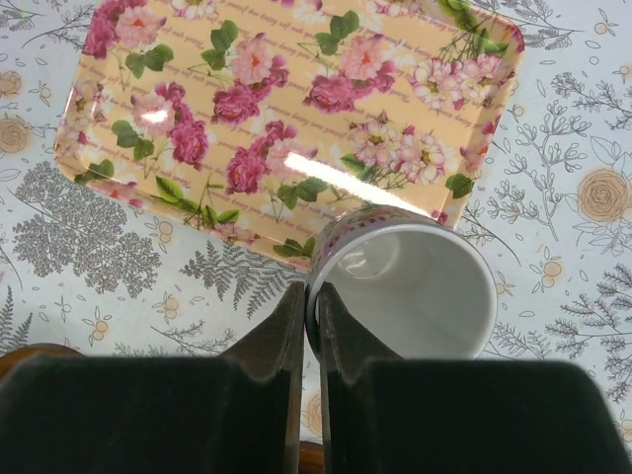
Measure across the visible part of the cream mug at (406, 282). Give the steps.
Physical span ~ 6.5 cm
Opposite edges: (309, 276), (495, 288)
Span in pixels = sqrt((495 - 309)**2 + (288 - 276)**2) = 186 px
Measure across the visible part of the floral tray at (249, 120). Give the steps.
Physical span ~ 31.3 cm
Opposite edges: (58, 133), (493, 133)
Span in pixels = 493 - 58 = 435 px
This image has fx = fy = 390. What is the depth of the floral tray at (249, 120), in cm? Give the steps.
Distance from the camera = focal length * physical span / span in pixels = 390 * 31.3 / 435 = 28.1 cm
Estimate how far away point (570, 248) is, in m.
0.290
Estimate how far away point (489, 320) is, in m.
0.140
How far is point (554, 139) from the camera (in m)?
0.285
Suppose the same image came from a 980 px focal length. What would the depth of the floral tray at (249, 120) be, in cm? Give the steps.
Distance from the camera = focal length * physical span / span in pixels = 980 * 31.3 / 435 = 70.5 cm
